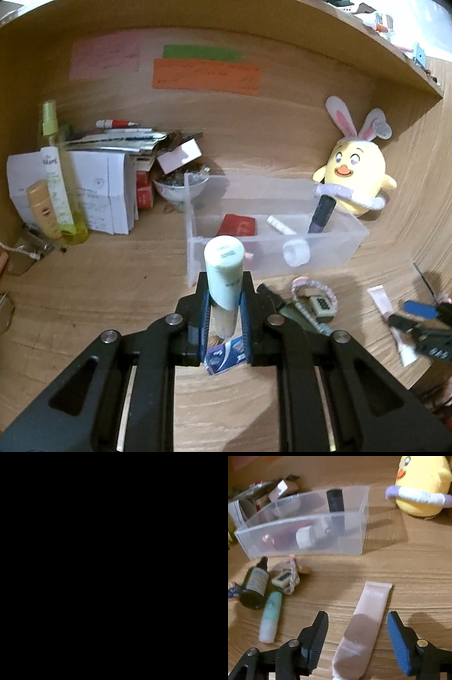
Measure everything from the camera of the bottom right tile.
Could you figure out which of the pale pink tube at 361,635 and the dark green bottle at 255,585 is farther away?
dark green bottle
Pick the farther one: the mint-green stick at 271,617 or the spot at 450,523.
spot at 450,523
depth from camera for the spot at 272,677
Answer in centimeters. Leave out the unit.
11.3
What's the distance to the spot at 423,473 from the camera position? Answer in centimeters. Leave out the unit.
20.1
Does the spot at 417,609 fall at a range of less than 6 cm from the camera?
Nope.
